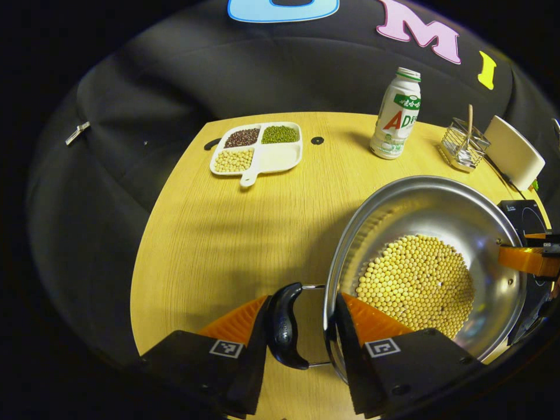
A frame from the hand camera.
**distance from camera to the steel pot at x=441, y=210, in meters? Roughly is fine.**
Somewhere near 0.17 m.

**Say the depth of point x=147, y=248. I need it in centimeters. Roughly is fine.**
Around 24 cm.

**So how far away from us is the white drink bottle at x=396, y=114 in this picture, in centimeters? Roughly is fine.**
About 22 cm from the camera.

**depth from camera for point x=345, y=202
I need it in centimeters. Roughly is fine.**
Close to 25 cm.

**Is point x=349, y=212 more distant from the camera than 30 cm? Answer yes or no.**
no

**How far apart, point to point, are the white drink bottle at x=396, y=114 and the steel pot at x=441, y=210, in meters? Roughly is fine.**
The distance is about 0.18 m.

